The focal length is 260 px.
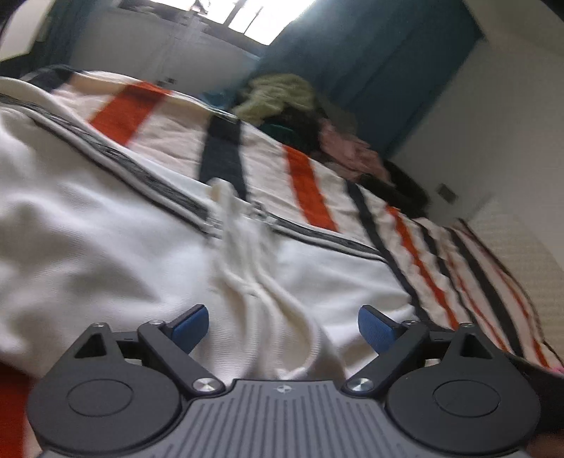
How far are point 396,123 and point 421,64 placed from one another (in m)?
0.595

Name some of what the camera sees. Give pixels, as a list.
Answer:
- drawstring [225,211]

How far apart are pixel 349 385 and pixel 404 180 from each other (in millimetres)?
2136

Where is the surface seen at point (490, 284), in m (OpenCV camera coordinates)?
(0.938, 0.172, 0.940)

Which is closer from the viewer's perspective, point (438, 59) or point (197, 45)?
point (197, 45)

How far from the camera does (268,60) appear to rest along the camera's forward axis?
4.376ft

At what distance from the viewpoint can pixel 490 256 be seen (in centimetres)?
112.4

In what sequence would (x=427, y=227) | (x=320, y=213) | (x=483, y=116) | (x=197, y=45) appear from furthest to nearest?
(x=483, y=116)
(x=197, y=45)
(x=427, y=227)
(x=320, y=213)

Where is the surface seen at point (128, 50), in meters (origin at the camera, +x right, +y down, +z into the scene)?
(-0.960, -1.189, 1.043)

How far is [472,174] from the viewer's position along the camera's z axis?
1.474 meters

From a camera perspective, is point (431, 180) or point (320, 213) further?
point (431, 180)

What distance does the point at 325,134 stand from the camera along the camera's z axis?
140.1cm

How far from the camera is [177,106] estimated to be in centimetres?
48.7

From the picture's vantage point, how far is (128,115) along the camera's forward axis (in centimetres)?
37.1

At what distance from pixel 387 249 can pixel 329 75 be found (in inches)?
58.16

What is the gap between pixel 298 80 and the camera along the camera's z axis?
4.596ft

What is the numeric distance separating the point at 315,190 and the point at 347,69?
1.468m

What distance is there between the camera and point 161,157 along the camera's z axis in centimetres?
35.1
